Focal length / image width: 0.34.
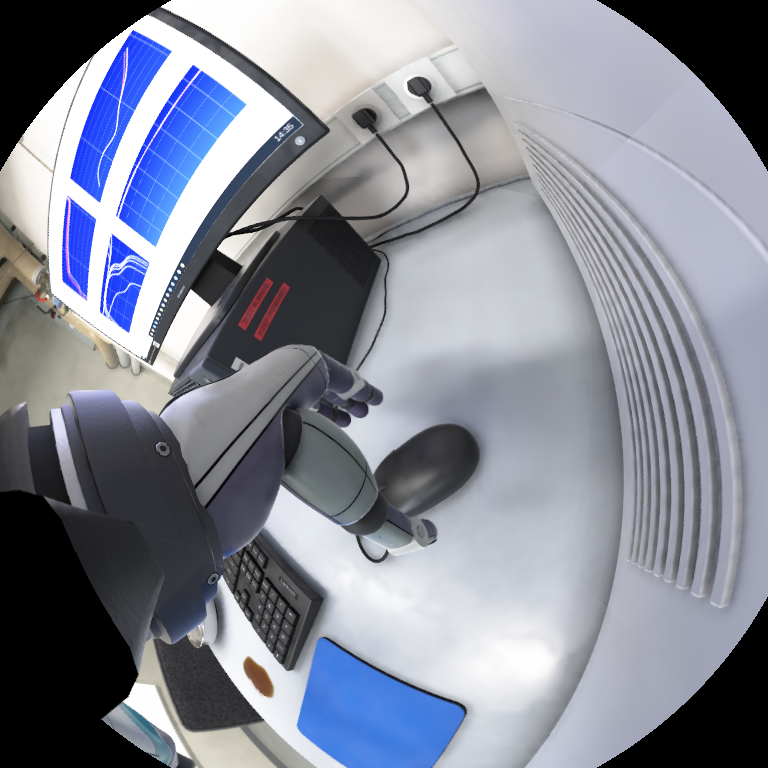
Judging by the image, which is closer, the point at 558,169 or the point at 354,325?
the point at 558,169

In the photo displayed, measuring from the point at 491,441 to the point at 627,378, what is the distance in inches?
4.71

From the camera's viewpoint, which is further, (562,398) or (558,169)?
(562,398)

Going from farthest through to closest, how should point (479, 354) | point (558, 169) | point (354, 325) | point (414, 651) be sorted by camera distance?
point (354, 325)
point (479, 354)
point (414, 651)
point (558, 169)

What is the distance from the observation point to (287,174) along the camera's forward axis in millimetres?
401

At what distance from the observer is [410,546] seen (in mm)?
108

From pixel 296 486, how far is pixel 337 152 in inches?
21.31

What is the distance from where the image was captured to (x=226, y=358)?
0.224m

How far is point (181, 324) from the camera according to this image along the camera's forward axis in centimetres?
120.0

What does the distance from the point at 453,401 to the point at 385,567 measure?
0.163 meters

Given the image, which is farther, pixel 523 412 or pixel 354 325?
pixel 354 325

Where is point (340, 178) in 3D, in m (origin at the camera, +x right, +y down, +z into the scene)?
(-0.095, -0.450, 0.452)

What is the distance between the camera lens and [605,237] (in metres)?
0.079

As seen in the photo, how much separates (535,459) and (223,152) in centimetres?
37.8

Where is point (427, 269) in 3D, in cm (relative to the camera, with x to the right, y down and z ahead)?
(6.4, -16.8, 36.1)

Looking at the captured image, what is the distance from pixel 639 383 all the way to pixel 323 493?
0.460 feet

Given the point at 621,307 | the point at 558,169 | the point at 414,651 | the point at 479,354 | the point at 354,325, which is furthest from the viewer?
the point at 354,325

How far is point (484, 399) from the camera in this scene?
0.218m

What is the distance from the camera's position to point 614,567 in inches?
3.69

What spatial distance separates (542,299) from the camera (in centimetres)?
22.3

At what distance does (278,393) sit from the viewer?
0.081 m

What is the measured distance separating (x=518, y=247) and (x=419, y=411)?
9.49 inches

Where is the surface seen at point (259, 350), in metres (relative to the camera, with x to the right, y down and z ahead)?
(-0.130, -0.035, 0.254)
